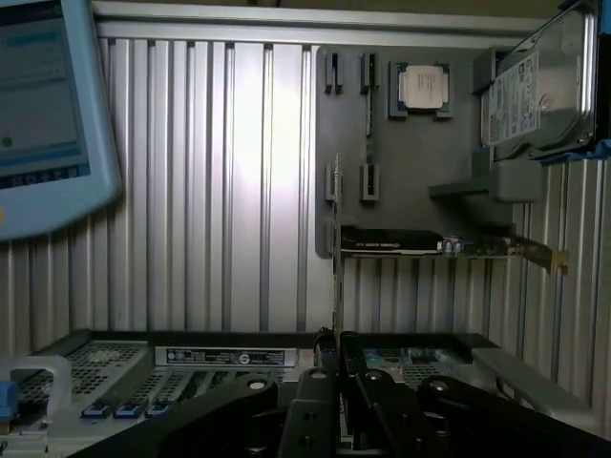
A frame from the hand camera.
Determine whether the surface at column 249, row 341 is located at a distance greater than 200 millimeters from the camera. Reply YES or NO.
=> YES.
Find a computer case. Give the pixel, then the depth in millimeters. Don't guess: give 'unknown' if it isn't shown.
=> column 224, row 359, 376 millimeters
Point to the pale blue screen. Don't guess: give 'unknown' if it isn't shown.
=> column 42, row 106
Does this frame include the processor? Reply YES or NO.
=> YES.
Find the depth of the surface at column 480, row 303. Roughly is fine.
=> 401 millimeters.
